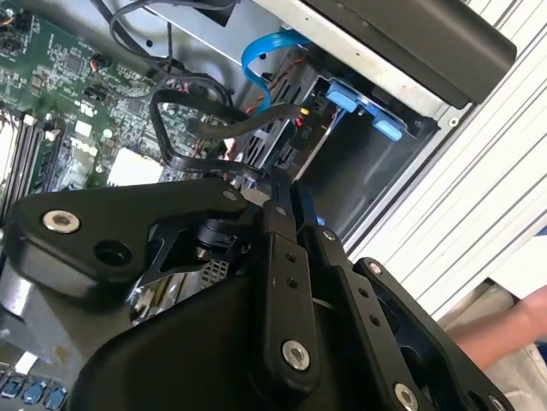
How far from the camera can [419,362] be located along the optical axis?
0.096 meters

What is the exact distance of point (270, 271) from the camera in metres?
0.087

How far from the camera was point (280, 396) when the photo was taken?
0.205ft

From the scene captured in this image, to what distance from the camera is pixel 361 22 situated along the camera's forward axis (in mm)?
150

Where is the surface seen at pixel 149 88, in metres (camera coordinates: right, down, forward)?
(-0.112, -0.105, 0.307)

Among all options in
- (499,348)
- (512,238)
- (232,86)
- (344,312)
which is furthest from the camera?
(499,348)

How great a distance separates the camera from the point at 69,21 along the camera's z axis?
29.3 centimetres

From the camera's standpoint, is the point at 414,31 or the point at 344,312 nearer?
the point at 344,312

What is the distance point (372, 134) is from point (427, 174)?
155 mm

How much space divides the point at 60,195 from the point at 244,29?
0.177m

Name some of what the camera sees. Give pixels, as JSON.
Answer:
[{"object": "black wire", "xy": [214, 128]}, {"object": "blue wire", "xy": [258, 50]}]

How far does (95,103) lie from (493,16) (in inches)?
14.44

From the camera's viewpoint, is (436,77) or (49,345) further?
(436,77)

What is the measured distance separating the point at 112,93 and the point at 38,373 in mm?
288

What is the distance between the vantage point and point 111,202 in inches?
3.28

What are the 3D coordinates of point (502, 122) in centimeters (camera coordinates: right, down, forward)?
(23.4, -8.3, 34.0)

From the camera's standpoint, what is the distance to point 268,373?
6.2 centimetres

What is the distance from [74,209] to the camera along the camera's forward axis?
0.248 feet
